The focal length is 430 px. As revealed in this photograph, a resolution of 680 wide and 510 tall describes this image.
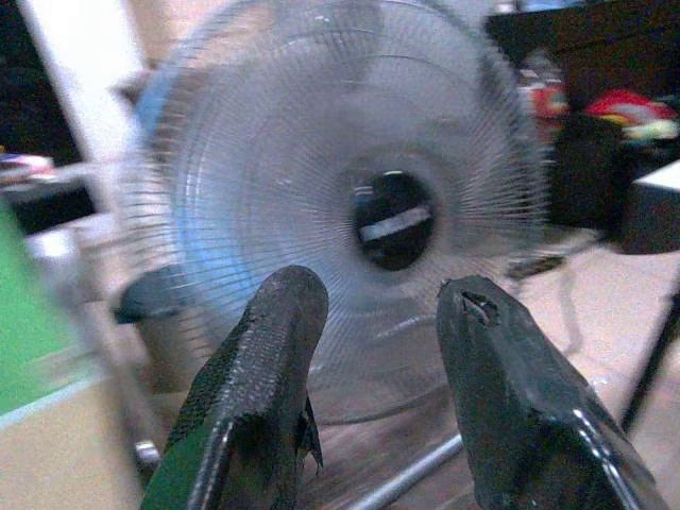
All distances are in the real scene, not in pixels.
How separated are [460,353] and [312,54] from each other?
12.96 inches

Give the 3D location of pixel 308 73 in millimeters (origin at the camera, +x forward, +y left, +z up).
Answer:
(354, 29, 148)

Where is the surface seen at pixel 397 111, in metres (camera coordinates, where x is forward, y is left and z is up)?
(0.382, -0.048, 0.126)

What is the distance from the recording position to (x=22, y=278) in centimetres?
24.0

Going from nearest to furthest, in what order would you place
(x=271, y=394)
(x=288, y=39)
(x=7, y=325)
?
(x=271, y=394) → (x=7, y=325) → (x=288, y=39)

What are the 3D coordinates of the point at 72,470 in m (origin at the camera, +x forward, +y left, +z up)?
(0.230, 0.145, -0.116)

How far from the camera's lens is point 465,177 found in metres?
0.43

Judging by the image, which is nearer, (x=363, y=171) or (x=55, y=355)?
(x=55, y=355)

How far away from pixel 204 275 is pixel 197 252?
2.0 centimetres

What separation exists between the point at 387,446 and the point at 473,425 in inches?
19.60

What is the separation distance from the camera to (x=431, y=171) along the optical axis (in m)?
0.40

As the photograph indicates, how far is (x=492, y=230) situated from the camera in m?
0.46

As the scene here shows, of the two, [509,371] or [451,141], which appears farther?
[451,141]

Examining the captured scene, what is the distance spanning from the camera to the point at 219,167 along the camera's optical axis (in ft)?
1.13

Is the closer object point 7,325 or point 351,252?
point 7,325

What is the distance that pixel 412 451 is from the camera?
519mm

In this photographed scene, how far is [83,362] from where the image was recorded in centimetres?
27.7

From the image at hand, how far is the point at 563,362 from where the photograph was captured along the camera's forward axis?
0.07 m

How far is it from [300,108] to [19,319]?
24.3 cm

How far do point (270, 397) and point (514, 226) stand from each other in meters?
0.46

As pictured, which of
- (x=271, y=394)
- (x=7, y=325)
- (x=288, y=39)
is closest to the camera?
(x=271, y=394)

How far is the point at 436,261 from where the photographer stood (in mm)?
427

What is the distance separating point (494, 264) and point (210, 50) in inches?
13.56
